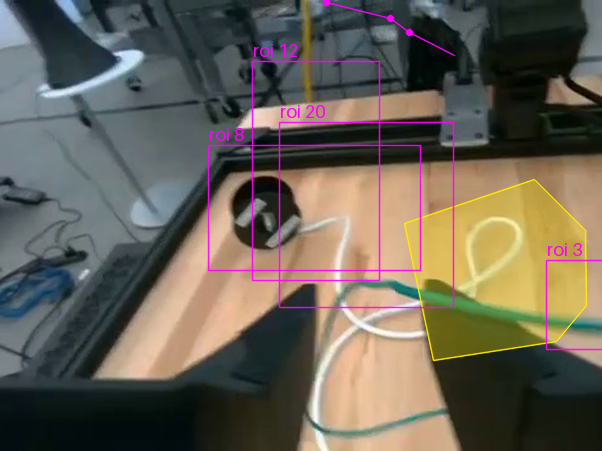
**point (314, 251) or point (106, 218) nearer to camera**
Measured from the camera, the closer of point (314, 251) and point (106, 218) is point (314, 251).

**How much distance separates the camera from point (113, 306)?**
The estimated depth of point (113, 306) from the camera is 39.9 centimetres.

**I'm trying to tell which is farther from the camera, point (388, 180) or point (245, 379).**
Between point (388, 180) and point (245, 379), the greater distance from the camera belongs to point (388, 180).

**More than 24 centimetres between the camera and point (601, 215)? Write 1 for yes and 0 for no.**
1

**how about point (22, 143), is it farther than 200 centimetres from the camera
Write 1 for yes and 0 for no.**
1

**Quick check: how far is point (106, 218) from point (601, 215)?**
The direct distance between point (106, 218) and point (601, 215) works out to 209.7 centimetres.

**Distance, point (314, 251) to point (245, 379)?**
The actual distance between point (314, 251) and point (245, 379) is close to 34.7 centimetres.

